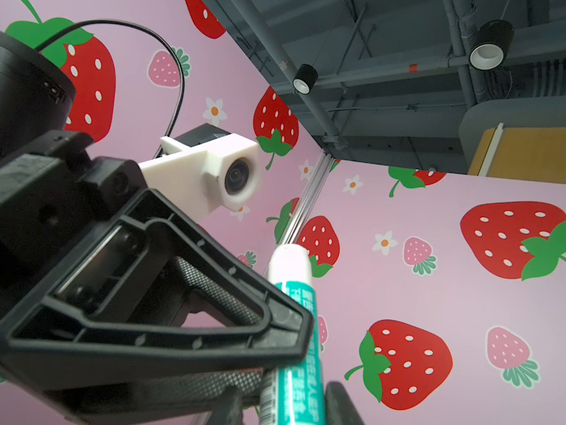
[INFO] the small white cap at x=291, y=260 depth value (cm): 11
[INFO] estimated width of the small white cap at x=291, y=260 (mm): 16
